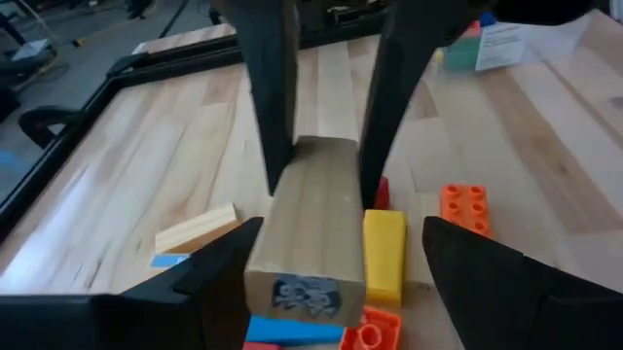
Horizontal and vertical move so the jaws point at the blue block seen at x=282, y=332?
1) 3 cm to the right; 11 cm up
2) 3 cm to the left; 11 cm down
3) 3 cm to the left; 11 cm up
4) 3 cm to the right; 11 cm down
2) 3 cm to the left; 11 cm down
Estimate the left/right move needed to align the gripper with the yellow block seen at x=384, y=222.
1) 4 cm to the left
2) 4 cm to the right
2) 4 cm to the right
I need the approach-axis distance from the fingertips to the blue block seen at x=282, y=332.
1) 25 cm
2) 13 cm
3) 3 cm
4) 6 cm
4) 6 cm
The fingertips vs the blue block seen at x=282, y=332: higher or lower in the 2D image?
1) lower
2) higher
2) higher
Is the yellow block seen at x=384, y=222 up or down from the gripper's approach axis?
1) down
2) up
1) down
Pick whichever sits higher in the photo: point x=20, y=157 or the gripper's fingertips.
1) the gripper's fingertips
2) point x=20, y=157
2) point x=20, y=157
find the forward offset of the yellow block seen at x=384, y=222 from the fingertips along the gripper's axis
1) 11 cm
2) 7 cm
1) 11 cm
